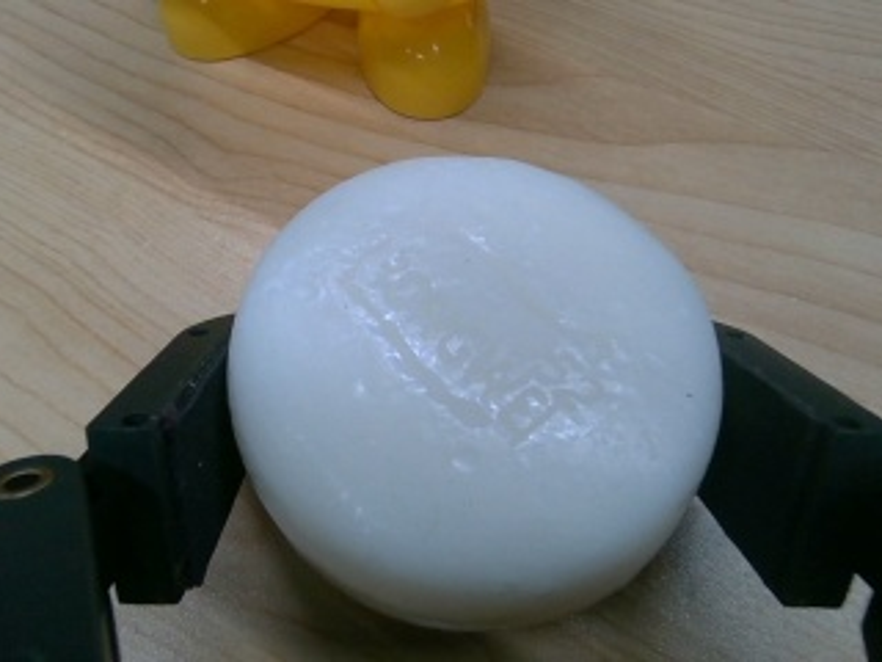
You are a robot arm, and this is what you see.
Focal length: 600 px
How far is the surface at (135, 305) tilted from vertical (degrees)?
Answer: Approx. 90 deg
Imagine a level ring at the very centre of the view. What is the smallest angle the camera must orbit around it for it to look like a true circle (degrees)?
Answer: Approx. 28 deg
